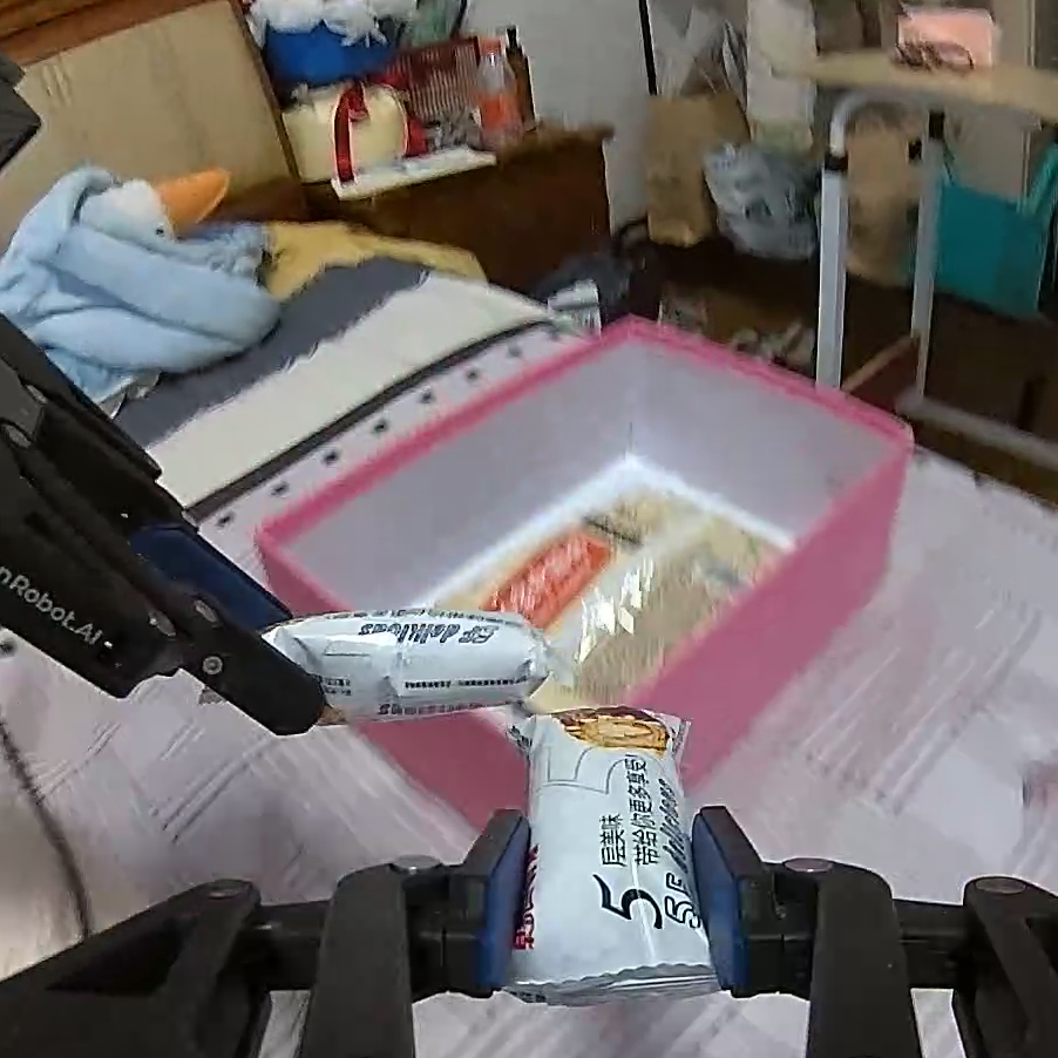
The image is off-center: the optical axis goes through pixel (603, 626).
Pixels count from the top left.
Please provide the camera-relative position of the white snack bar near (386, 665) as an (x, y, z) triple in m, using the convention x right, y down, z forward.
[-0.057, 0.008, 0.225]
